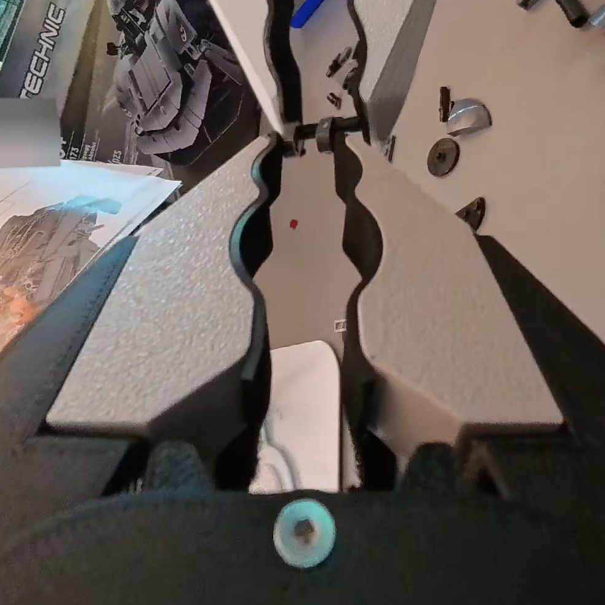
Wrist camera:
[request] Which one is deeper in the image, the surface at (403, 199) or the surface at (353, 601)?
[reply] the surface at (403, 199)
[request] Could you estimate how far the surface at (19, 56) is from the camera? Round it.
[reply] 17 inches
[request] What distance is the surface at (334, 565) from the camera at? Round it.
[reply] 2 inches
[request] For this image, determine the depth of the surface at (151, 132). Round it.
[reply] 19 inches
